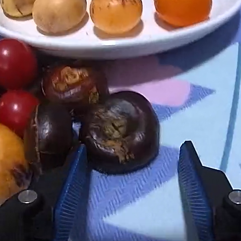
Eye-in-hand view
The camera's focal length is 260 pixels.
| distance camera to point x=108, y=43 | 0.14 meters |
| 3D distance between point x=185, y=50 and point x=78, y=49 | 0.09 meters |
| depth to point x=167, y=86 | 0.17 meters |
